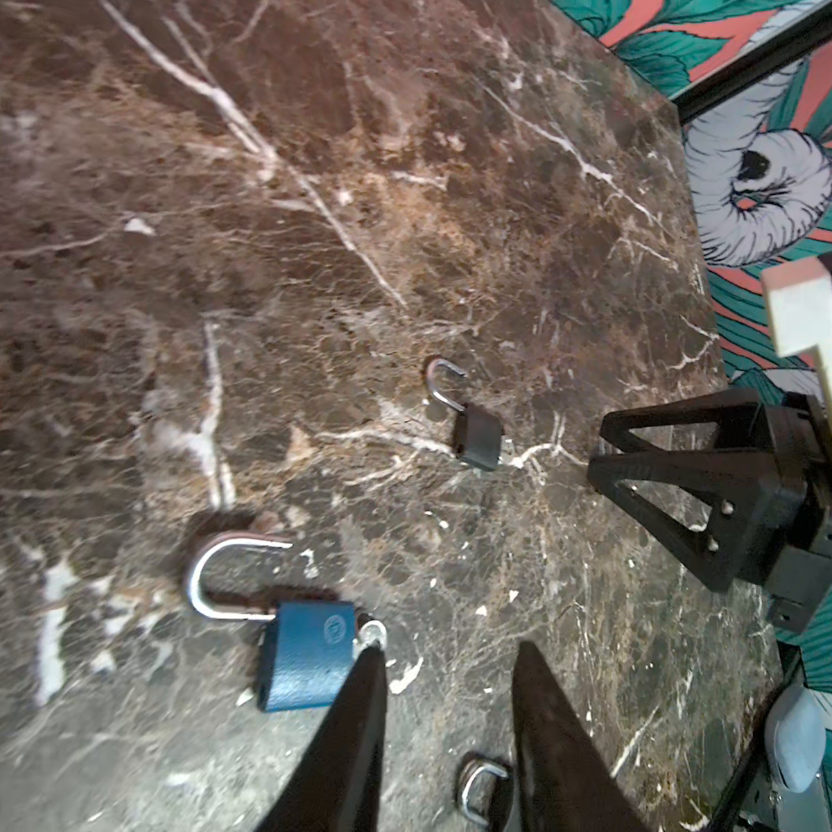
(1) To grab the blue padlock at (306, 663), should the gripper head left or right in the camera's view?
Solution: left
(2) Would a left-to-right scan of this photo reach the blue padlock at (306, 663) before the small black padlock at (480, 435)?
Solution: yes
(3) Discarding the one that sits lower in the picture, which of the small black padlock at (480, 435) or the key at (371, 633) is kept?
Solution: the small black padlock
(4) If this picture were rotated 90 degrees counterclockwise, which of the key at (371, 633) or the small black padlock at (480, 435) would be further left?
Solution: the small black padlock
